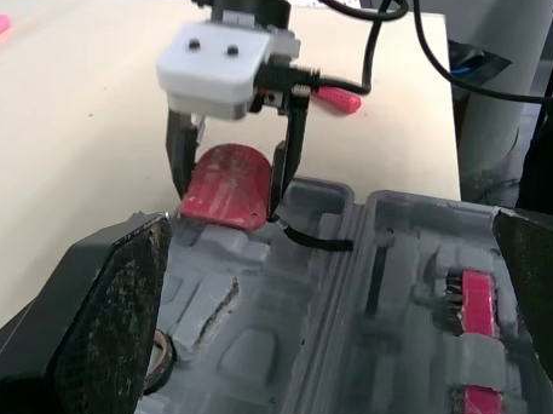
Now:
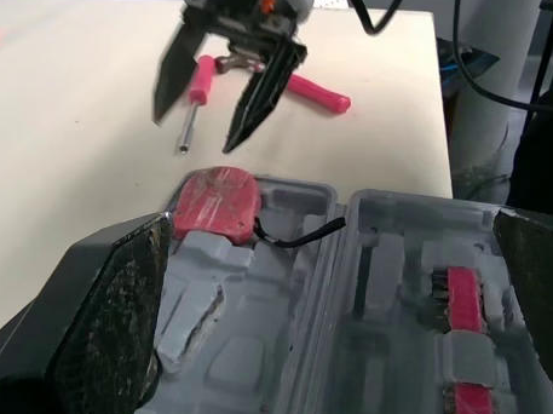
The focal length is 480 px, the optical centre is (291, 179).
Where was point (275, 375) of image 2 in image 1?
[286, 370]
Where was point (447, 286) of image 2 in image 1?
[461, 289]
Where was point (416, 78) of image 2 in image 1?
[430, 80]
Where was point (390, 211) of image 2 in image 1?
[402, 211]
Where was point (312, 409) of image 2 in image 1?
[324, 404]
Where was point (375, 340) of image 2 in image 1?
[386, 339]
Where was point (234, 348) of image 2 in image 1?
[246, 341]
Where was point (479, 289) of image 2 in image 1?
[494, 294]
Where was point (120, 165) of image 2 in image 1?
[135, 159]
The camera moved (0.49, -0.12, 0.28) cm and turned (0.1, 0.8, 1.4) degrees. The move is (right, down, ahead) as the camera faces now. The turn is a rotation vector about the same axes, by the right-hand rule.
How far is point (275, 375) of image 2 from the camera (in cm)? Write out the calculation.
Match in image 1: (286, 370)
Lens distortion: small
Corrected for the turn = (286, 370) rotated by (-0.1, -0.8, -1.4) degrees = (284, 371)
Disparity in x = 284 − 275 = 9 px, too small to triangulate
Depth by eye ≈ 23.5 cm
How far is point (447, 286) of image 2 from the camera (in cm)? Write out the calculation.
Match in image 1: (461, 289)
Lens distortion: small
Corrected for the turn = (461, 289) rotated by (-0.1, -0.8, -1.4) degrees = (456, 285)
Disparity in x = 456 − 447 = 9 px, too small to triangulate
Depth by eye ≈ 27.8 cm
